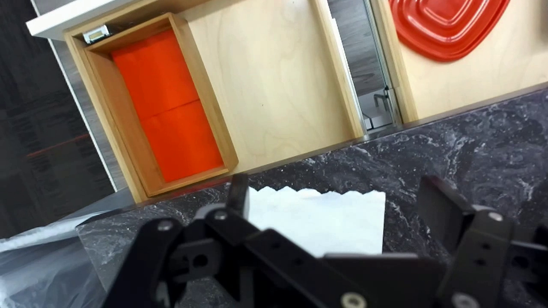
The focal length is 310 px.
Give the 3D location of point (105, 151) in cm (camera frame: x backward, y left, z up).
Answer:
(-143.0, 77.9, 1.4)

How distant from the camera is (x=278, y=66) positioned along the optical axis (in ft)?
1.729

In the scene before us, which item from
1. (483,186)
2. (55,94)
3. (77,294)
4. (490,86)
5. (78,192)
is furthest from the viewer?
(78,192)

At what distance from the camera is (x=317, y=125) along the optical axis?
0.539m

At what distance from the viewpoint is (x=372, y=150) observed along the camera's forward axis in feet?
1.248

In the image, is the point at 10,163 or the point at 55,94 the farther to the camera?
the point at 10,163

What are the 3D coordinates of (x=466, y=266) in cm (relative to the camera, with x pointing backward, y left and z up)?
(-8.2, -5.0, -2.9)

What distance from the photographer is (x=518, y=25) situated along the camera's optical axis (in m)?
0.467

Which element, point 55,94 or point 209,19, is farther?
point 55,94

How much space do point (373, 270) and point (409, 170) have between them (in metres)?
0.319

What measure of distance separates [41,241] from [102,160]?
2.669 ft

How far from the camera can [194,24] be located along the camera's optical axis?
1.731 ft

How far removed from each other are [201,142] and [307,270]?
1.632ft

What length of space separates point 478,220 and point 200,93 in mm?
434

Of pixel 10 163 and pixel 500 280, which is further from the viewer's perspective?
pixel 10 163

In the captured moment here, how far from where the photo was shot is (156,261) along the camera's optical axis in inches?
3.53

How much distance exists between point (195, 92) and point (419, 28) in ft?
1.212

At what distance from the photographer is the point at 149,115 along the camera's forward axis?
1.823 feet

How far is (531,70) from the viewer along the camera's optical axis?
0.477 m

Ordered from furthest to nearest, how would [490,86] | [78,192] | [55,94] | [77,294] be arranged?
1. [78,192]
2. [55,94]
3. [77,294]
4. [490,86]

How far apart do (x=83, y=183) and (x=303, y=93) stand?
1.361 m

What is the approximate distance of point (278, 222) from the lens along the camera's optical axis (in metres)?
0.414

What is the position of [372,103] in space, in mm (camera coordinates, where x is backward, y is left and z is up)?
(-512, -157, 83)
